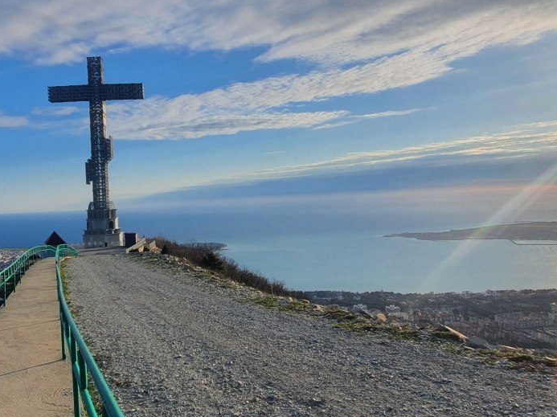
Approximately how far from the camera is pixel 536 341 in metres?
12.7

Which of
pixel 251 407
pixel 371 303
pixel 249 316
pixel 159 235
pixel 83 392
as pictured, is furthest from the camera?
pixel 159 235

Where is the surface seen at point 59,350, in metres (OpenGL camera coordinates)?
(-3.69, -2.40, -8.16)

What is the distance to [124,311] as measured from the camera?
494 inches

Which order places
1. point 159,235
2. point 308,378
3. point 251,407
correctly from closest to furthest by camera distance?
point 251,407, point 308,378, point 159,235

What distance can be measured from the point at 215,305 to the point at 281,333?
11.9 ft

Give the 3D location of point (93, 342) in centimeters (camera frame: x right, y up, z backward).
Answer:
(-359, -260, -945)

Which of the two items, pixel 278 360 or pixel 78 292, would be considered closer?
pixel 278 360

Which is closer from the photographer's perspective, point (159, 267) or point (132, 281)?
point (132, 281)

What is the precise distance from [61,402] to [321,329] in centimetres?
628

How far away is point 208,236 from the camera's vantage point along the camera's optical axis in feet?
243

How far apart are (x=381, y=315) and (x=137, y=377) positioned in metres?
8.59

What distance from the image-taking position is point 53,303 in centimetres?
1313

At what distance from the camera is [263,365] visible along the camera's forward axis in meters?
8.10

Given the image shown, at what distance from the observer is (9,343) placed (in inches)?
343

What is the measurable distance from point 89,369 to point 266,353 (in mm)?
5663

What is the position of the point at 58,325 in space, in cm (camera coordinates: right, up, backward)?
(-476, -253, -1045)

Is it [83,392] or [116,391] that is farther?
[116,391]

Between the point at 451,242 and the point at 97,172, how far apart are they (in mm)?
42667

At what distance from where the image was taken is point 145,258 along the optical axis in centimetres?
2625

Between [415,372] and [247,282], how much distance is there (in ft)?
47.1

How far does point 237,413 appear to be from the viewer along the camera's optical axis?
606cm

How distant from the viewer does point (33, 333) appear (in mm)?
9571
